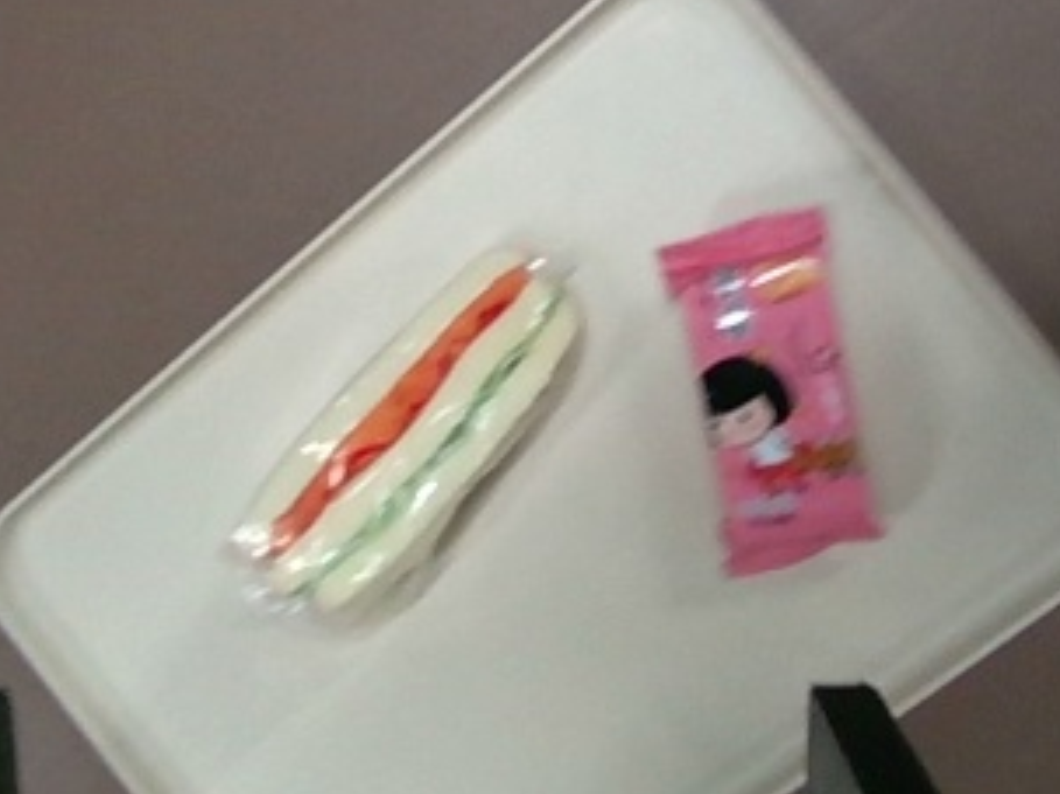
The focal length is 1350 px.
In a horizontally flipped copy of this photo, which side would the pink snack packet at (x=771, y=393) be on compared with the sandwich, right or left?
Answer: Left.
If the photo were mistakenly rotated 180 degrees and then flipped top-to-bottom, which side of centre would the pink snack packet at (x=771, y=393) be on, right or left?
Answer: Left.
